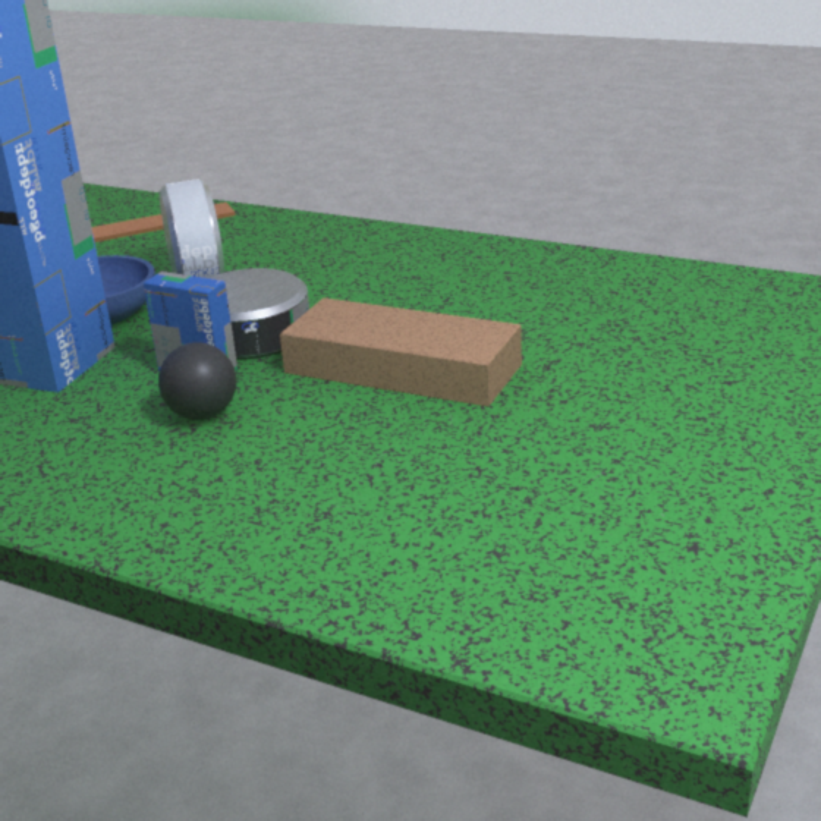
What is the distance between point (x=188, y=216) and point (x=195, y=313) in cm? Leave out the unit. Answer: 12.7
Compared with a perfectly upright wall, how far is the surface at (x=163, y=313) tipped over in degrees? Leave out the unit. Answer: 0
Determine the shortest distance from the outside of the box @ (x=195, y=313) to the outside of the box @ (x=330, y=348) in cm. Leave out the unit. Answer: 3.3
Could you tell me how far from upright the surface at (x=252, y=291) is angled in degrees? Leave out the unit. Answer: 90
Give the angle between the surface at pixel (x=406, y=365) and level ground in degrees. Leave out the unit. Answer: 90
